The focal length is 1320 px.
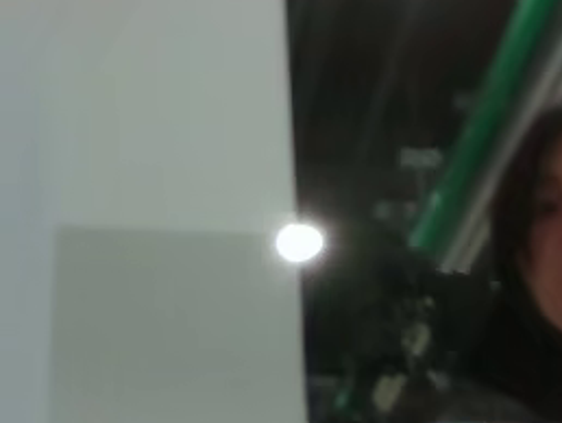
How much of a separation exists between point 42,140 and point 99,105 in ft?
3.514

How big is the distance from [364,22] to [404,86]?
0.322 meters

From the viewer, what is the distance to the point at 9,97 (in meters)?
0.987

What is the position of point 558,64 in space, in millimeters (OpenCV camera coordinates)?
(640, -338, 3238)

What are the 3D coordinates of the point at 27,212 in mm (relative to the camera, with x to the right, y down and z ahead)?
(-181, 0, 938)

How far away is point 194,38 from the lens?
6.990 feet

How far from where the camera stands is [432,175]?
14.887 feet

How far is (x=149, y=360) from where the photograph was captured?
6.052ft

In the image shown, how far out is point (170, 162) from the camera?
2.006m

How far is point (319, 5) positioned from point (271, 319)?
6.796ft

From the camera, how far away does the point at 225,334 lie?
1.885 metres

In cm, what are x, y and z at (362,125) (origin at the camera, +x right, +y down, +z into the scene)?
(25.6, -27.2, 431.6)

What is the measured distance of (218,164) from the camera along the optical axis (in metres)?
2.018

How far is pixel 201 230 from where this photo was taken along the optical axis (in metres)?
1.962

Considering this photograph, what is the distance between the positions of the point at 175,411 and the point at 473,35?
237.4cm

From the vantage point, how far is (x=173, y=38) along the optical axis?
2123 mm
